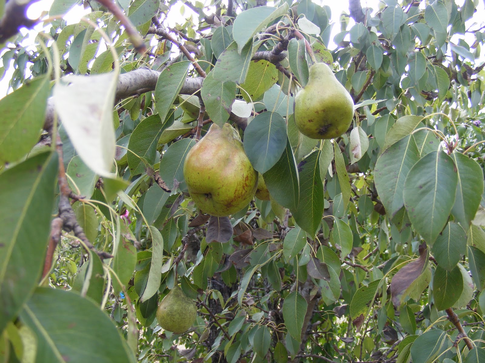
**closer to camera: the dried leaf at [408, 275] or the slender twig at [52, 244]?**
slender twig

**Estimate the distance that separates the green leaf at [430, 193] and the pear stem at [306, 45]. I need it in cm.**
18.8

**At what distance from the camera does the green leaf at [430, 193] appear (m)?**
0.424

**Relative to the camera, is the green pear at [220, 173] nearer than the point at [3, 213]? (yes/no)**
No

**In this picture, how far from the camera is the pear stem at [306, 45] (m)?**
0.494

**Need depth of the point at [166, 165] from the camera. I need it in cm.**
56.6

